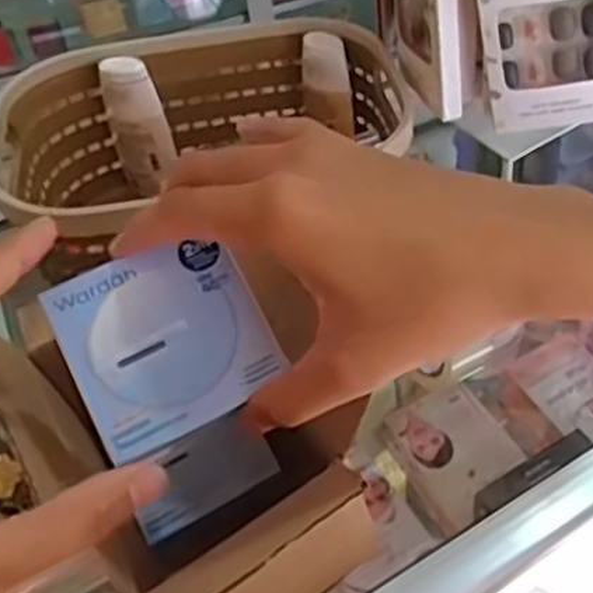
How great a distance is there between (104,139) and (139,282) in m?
0.269

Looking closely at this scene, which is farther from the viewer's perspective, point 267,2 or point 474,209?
point 267,2

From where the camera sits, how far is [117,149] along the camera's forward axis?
0.545m

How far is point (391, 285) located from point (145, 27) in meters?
1.742

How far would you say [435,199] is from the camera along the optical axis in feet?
0.789

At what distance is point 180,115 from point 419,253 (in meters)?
0.335

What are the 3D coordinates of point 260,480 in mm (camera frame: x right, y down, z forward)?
(-14, 80, 377)

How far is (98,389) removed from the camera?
285 mm

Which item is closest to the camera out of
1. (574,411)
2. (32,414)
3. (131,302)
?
(131,302)

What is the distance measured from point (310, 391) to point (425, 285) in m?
0.051

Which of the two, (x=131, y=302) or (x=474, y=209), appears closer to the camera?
(x=474, y=209)

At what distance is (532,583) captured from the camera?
4.329 ft

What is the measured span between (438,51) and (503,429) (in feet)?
1.060

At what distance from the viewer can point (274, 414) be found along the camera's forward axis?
273 mm

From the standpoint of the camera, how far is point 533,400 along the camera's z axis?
635 mm

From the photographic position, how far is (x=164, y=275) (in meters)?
0.295

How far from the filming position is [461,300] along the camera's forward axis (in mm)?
242

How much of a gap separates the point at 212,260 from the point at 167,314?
2.4 cm

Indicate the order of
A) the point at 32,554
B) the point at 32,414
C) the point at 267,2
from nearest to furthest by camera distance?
1. the point at 32,554
2. the point at 32,414
3. the point at 267,2

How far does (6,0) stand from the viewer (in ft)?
5.603

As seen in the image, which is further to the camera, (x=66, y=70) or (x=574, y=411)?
(x=574, y=411)

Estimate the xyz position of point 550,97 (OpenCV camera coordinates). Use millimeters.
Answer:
(131, -103, 412)

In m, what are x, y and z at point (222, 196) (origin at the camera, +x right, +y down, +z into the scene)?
(-0.021, -0.030, 0.256)
